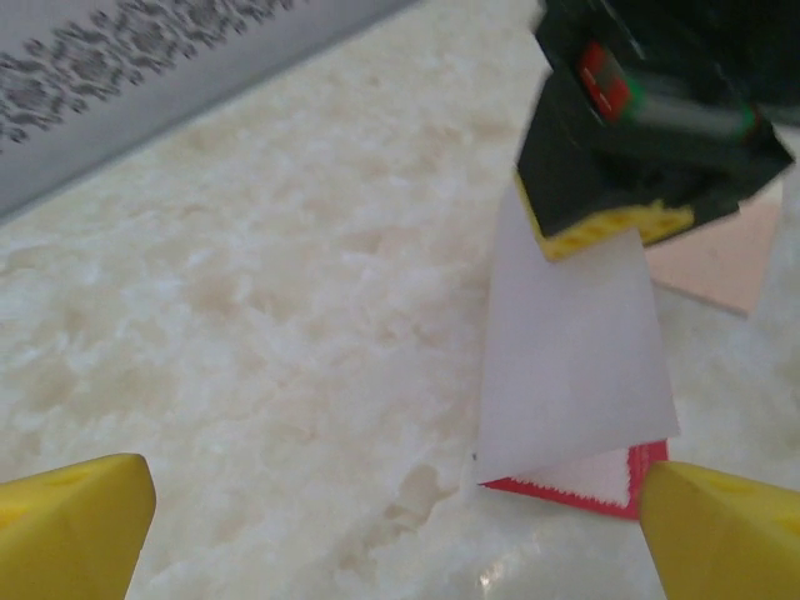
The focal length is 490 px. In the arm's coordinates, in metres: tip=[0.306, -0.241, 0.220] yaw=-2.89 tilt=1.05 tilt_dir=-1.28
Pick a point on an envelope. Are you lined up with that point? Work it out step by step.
Envelope: at (579, 415)
Spot straight below the gripper: (425, 578)
Gap right in the picture: about 0.060 m
Gap up in the picture: about 0.041 m
Picture right, in the arm's axes = (cos(yaw), sin(yaw)) = (cos(-2.89), sin(-2.89)) = (-0.969, -0.249)
Picture up, in the arm's axes = (-sin(yaw), cos(yaw)) = (0.249, -0.969)
Move = gap right * picture right + gap up * picture up = 0.060 * (-0.969, -0.249) + 0.041 * (0.249, -0.969) = (-0.048, -0.055) m
Target = tip + move = (0.306, -0.241) + (-0.048, -0.055) = (0.258, -0.296) m
Distance to move = sqrt((-0.048)^2 + (-0.055)^2) = 0.073 m
Lined up (within 0.02 m)? 0.073 >= 0.02, so no
